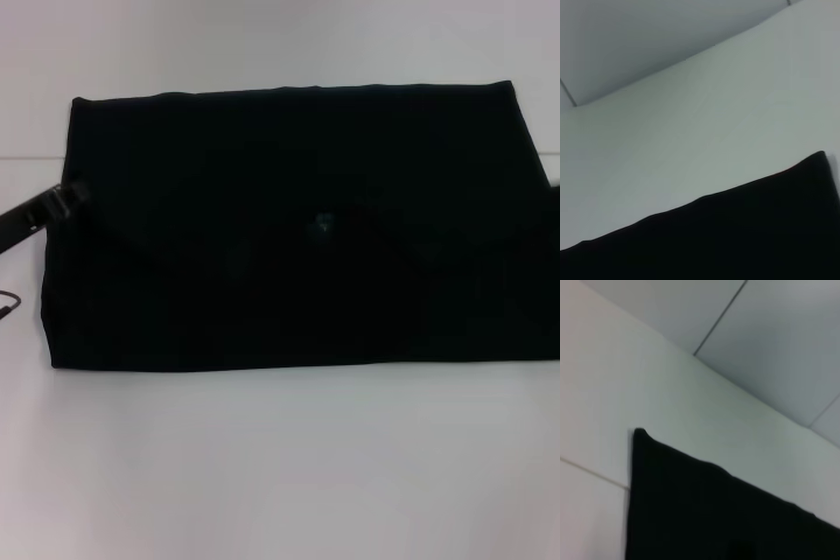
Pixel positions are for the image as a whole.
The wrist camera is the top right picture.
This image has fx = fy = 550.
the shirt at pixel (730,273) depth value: 384 mm.
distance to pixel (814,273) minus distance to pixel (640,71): -568 mm.
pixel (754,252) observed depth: 391 mm.
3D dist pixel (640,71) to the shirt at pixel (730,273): 582 mm.
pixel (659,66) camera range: 908 mm.
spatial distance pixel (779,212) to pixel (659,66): 535 mm.
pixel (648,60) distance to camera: 903 mm.
